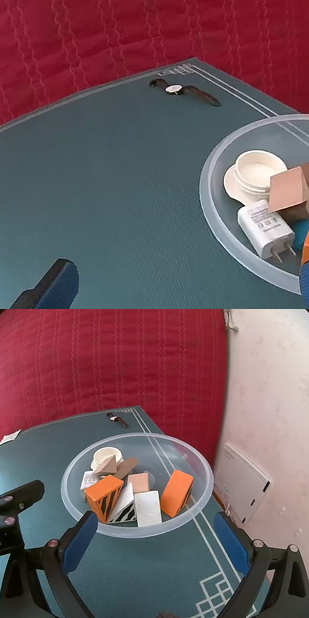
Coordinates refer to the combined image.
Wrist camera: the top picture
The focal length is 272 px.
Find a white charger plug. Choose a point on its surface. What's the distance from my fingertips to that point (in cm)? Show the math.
Where the fingertips would meet: pixel (189, 251), depth ≈ 13.1 cm
White charger plug: pixel (265, 229), depth ≈ 19.8 cm
Forward = object depth - fingertip depth = 19.8 - 13.1 = 6.7 cm
Right of the fingertips ≈ 5.7 cm
Down from the fingertips ≈ 0.2 cm
Straight-line distance = √(forward² + right² + down²) = √(6.7² + 5.7² + 0.2²) = 8.8 cm
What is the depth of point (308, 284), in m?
0.100
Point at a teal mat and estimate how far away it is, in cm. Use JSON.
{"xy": [119, 225], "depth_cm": 25.2}
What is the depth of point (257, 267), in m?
0.162
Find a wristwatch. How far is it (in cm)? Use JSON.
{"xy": [182, 89], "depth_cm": 45.4}
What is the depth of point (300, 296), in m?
0.174
